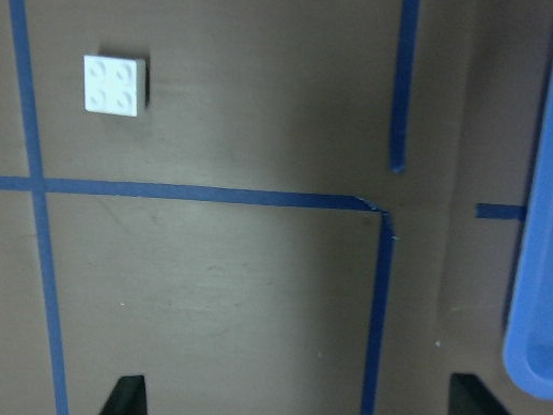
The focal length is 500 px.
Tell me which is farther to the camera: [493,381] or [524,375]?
[493,381]

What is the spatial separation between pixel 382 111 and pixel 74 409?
1.090ft

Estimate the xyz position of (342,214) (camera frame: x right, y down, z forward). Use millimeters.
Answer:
(45, 5, 339)

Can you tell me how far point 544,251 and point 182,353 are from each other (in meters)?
0.260

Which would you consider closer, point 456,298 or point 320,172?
point 320,172

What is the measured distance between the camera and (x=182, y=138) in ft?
1.075

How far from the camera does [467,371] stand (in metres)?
0.371

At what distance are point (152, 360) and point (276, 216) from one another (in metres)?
0.153

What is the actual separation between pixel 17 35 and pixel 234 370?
27.9 cm

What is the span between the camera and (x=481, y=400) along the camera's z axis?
129 millimetres

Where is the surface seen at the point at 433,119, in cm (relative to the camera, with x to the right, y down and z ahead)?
(9.9, -5.6, 31.6)

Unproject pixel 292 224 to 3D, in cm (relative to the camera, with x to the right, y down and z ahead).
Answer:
(1.1, 1.1, 34.2)

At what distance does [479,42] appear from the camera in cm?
30.1

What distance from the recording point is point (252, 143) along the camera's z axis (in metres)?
0.326

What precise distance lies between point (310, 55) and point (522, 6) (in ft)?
0.413

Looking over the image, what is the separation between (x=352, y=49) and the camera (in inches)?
12.04

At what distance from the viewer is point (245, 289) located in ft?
1.179

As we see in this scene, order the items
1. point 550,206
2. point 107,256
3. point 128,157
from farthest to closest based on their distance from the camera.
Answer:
point 107,256
point 128,157
point 550,206

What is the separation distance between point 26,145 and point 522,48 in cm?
32.4

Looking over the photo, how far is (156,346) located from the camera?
1.237 ft

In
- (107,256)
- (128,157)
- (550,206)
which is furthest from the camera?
(107,256)

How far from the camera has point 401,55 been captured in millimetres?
305

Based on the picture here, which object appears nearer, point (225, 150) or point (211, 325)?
point (225, 150)
